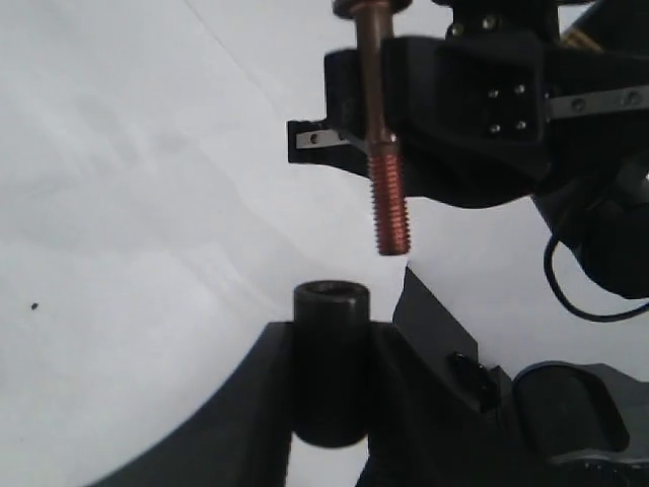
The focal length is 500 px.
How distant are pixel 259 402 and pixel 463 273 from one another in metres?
0.65

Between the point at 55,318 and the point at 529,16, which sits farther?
the point at 55,318

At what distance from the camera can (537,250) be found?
0.65 meters

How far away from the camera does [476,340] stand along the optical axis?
714 mm

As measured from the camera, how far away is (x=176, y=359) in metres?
0.32

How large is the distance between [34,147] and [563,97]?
329mm

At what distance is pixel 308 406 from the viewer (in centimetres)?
10.5

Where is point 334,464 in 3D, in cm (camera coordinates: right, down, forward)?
(0.6, 17.3, 36.0)

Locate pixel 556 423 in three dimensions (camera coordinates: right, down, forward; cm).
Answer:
(16.5, 14.4, 36.1)

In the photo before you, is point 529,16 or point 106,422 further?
point 106,422

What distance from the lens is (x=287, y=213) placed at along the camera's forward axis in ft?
1.77

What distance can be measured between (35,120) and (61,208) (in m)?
0.08

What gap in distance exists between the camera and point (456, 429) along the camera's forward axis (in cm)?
7.3

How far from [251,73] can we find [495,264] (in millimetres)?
422

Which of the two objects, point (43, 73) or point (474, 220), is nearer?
point (43, 73)

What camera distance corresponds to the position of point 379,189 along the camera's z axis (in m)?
0.17

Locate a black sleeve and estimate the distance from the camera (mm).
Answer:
(330, 357), 103 mm

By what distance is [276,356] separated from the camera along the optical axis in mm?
96
